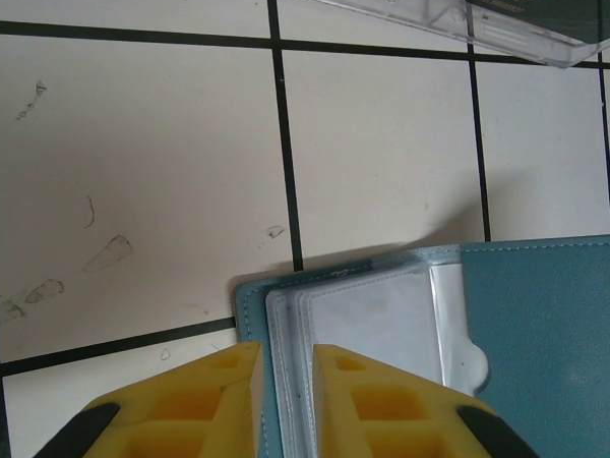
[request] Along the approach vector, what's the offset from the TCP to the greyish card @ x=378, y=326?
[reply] Around 46 mm to go.
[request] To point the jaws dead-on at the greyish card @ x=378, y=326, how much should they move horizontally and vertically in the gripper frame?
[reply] It's 34 mm to the right and 30 mm down in the gripper's frame.
